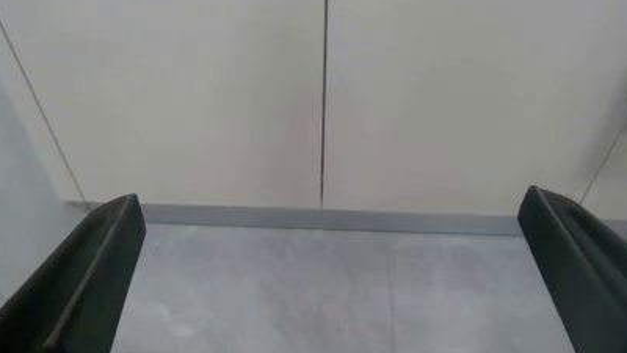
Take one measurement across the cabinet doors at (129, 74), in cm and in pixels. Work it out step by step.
Physical span ≈ 41.0 cm
Edges: (25, 74), (322, 74)
Apparent span = 322 − 25 = 297 px
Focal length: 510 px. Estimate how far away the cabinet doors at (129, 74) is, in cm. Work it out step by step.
Depth = focal length × physical span ÷ apparent span = 510 × 41.0 ÷ 297 = 70.4 cm
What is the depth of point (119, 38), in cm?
64.6
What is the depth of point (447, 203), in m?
0.85
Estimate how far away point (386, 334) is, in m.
0.86
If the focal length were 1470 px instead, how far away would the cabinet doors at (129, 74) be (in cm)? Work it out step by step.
Depth = focal length × physical span ÷ apparent span = 1470 × 41.0 ÷ 297 = 202.9 cm
